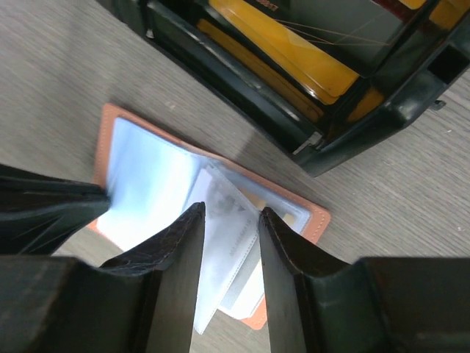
In the camera's image, would moving the tan leather located at x=316, y=227 straight to the right head it toward the wallet located at x=152, y=174?
no
If the tan leather located at x=316, y=227 were knocked directly away from the wallet located at x=152, y=174, would it slide toward the right or left edge of the picture?
right
